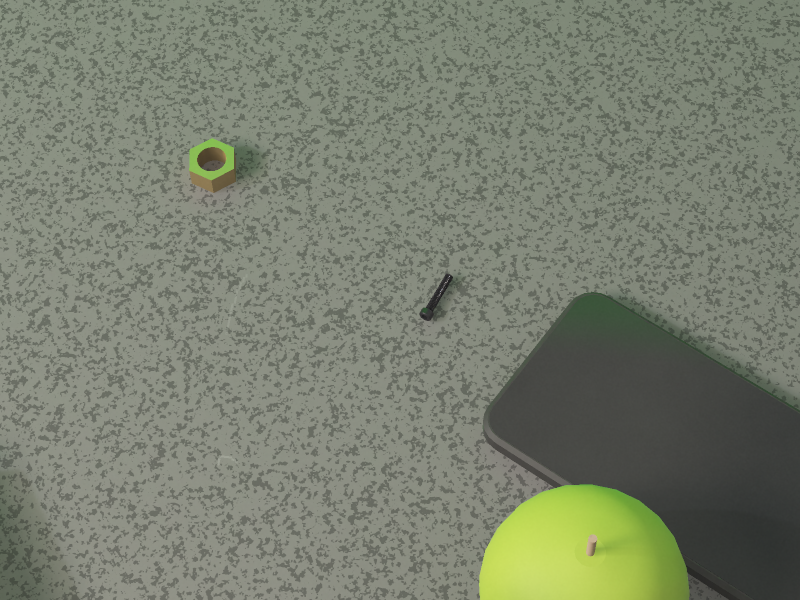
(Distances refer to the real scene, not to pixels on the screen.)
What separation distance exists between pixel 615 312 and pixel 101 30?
0.753ft

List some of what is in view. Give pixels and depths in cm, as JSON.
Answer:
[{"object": "nut", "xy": [212, 154], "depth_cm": 66.2}]

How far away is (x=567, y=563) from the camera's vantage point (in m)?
0.522

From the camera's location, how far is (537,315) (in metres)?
0.630

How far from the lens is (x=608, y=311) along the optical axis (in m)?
0.620

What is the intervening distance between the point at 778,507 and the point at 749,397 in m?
0.040

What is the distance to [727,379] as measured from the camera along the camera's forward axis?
0.606m

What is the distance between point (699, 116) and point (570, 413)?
13.7 centimetres

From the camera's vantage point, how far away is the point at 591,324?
61.8 cm

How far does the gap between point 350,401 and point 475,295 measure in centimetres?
5.9

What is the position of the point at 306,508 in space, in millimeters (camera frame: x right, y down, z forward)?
(-31, 68, 595)

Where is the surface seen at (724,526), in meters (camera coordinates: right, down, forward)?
(0.103, 0.072, 0.580)

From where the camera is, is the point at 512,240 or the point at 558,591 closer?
the point at 558,591

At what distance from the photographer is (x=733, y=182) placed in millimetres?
656

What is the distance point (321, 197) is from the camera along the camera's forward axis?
656 mm

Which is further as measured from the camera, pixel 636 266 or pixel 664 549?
pixel 636 266

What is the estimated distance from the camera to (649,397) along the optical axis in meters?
0.603

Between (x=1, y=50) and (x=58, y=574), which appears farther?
(x=1, y=50)
